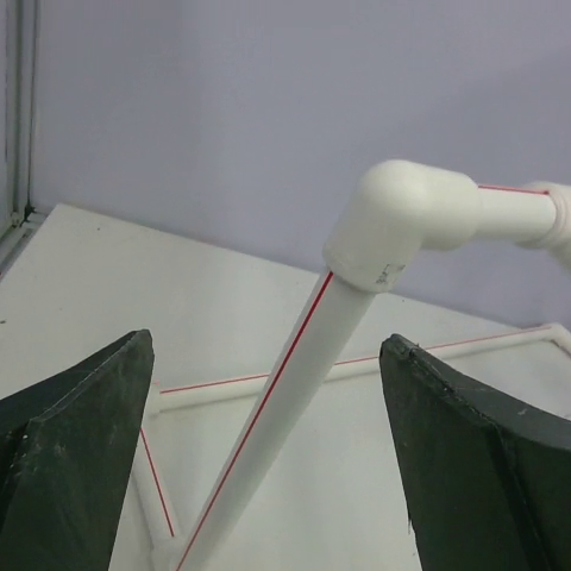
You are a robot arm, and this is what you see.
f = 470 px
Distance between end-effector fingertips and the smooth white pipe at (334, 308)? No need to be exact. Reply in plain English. The Euclidean distance from the gripper fingertips to the smooth white pipe at (334, 308) is 0.06 meters.
